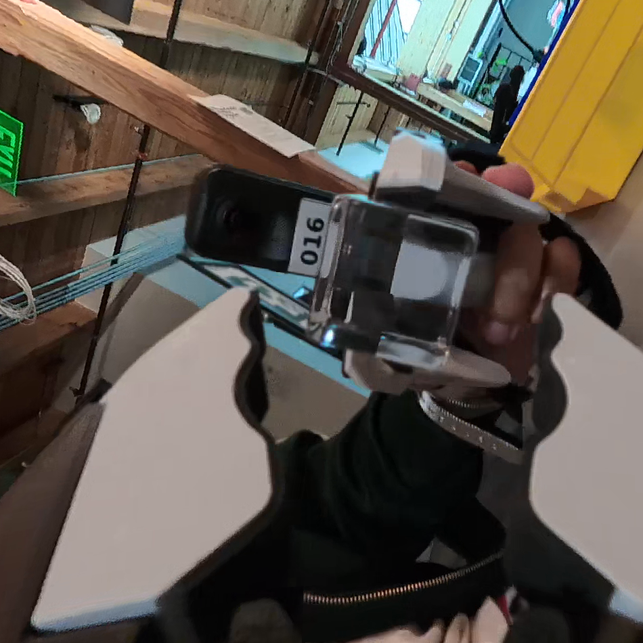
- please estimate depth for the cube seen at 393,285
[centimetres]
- Approximately 13.4 cm
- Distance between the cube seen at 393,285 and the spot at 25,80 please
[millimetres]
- Approximately 4014 mm
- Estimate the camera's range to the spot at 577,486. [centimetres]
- Approximately 7.2 cm
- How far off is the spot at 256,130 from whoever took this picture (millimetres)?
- Approximately 2069 mm
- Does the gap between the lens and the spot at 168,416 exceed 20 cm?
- Nope
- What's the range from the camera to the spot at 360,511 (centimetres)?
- Approximately 40.1 cm
